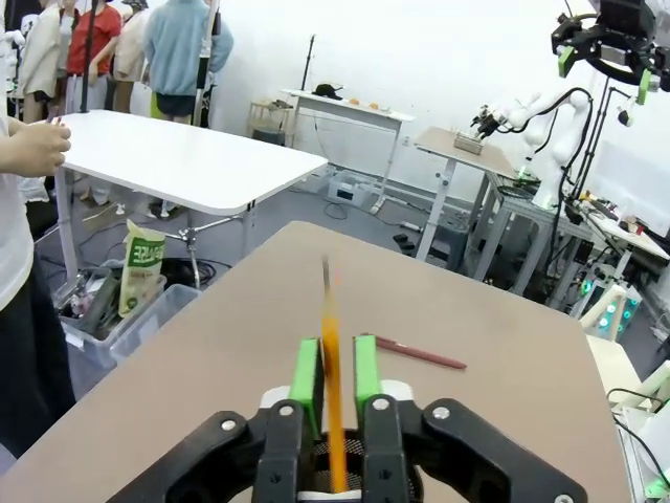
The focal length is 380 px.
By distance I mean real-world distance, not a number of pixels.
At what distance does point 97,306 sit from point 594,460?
1.59m

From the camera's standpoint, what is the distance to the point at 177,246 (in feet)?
7.55

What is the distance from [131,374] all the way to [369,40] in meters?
3.88

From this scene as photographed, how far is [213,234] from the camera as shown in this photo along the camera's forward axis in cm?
251.6

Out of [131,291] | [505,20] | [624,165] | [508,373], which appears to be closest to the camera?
[508,373]

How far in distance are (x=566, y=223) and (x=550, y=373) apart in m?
1.84

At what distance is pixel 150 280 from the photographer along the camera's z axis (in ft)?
5.06

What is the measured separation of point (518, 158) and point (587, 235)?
1697 mm

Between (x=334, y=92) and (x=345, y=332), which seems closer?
(x=345, y=332)

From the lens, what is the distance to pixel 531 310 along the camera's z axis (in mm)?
623

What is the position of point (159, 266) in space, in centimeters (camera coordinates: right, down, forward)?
(-79.8, 3.2, 158.6)

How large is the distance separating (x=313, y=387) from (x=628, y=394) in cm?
94.6

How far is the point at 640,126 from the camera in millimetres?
2823

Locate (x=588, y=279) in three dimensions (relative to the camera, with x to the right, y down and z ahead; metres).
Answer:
(1.750, 0.137, 2.240)

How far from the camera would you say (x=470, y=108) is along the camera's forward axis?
11.211 feet

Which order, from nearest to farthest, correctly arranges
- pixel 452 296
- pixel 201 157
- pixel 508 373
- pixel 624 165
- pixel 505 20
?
pixel 508 373
pixel 452 296
pixel 201 157
pixel 624 165
pixel 505 20

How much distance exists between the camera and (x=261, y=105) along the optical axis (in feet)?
12.67

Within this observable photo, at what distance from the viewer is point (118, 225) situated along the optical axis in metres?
2.34

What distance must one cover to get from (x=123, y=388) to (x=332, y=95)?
350.7 cm

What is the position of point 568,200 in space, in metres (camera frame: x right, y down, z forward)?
(1.549, -0.392, 2.194)

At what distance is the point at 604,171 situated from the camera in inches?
79.55

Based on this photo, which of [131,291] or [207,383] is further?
[131,291]

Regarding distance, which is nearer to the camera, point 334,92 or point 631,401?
point 631,401
